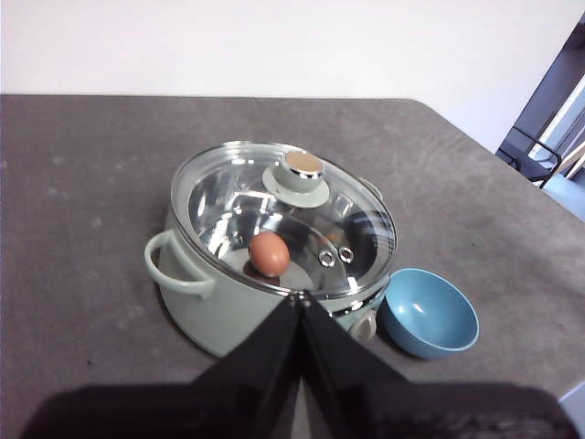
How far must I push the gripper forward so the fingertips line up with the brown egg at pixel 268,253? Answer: approximately 313 mm
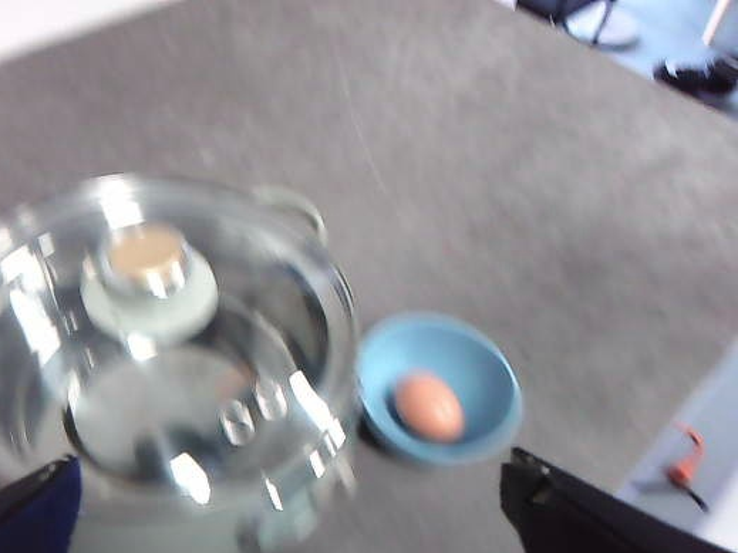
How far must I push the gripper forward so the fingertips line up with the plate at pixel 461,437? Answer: approximately 304 mm
